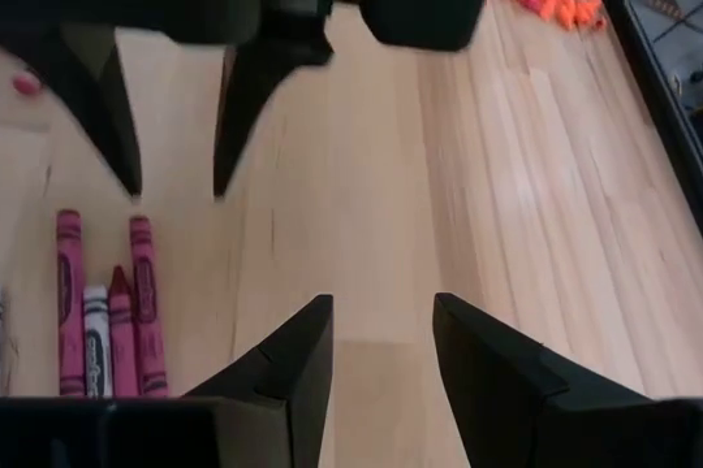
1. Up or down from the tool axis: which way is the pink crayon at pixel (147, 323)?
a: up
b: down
b: down
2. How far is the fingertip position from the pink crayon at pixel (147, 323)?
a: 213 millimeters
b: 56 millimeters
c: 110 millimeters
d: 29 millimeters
c: 110 millimeters
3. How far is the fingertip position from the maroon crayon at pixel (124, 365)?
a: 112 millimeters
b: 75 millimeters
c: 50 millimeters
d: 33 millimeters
a: 112 millimeters
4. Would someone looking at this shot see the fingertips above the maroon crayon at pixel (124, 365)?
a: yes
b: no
a: yes
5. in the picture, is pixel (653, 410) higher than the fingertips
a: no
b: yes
a: no
